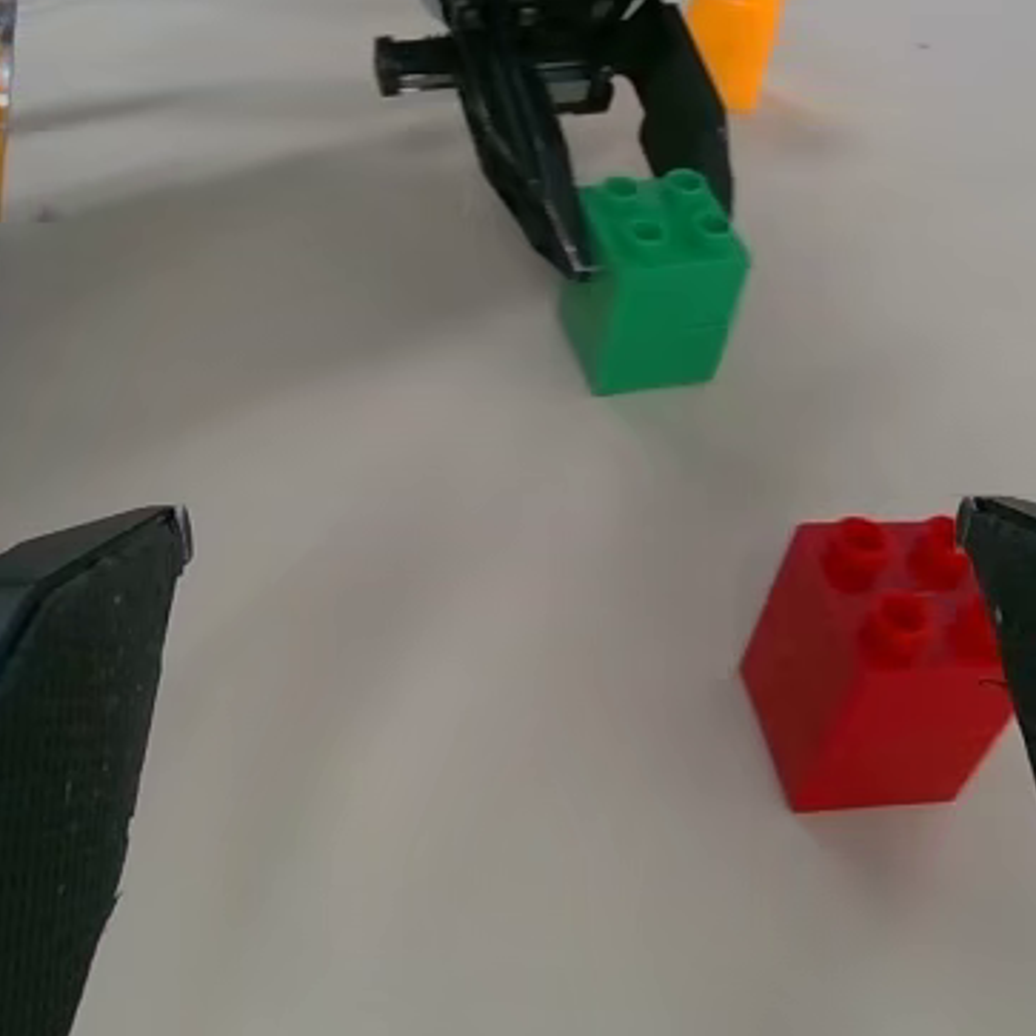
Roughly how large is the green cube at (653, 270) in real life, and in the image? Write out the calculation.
Physical size ≈ 4.8 cm
Edges: (645, 177), (664, 388)
Apparent size = √((664 − 645)² + (388 − 177)²) = 212 px
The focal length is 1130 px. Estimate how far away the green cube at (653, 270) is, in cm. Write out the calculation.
Distance from the camera = focal length × physical size / apparent size = 1130 × 4.8 / 212 = 25.6 cm
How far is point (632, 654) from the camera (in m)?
0.21
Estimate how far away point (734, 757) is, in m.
0.19
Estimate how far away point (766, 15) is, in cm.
37.2
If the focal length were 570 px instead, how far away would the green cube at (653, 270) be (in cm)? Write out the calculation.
Distance from the camera = focal length × physical size / apparent size = 570 × 4.8 / 212 = 12.9 cm
